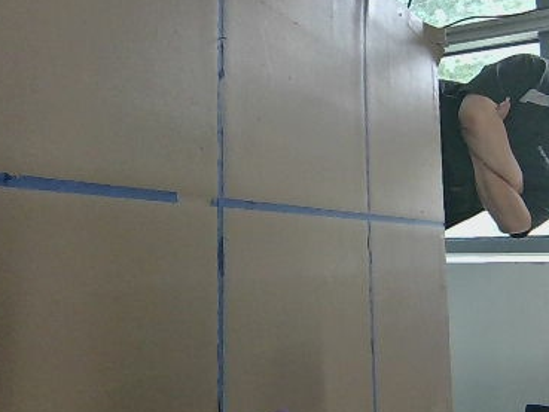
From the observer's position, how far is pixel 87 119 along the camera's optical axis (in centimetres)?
55.1

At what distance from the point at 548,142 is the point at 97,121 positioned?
1799mm

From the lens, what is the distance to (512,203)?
2.085 m

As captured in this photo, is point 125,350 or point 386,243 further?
point 386,243

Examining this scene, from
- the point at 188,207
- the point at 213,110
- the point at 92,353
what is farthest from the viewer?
the point at 213,110

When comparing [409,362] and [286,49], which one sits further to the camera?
[409,362]

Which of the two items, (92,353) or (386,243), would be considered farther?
(386,243)

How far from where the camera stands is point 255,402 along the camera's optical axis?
75.3cm

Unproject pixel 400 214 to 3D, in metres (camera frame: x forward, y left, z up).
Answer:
(1.189, -0.216, -0.015)

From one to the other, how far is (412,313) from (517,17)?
0.644m

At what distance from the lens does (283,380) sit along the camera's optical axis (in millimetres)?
809

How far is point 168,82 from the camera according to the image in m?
0.646

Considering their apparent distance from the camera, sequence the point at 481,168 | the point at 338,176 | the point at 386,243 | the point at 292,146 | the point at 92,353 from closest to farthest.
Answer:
1. the point at 92,353
2. the point at 292,146
3. the point at 338,176
4. the point at 386,243
5. the point at 481,168

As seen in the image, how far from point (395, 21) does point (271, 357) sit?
692 millimetres

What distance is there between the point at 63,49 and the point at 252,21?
0.304 meters

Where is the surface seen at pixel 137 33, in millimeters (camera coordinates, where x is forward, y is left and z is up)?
(610, 123, 155)

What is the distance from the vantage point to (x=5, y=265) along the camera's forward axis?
1.571 ft

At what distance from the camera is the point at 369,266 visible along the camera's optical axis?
3.449ft

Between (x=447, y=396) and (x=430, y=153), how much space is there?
467 millimetres

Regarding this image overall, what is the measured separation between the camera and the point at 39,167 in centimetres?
50.7

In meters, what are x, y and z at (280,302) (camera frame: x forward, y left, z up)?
(0.811, -0.007, -0.112)

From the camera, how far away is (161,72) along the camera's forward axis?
0.635 metres

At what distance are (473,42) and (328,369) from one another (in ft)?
2.864
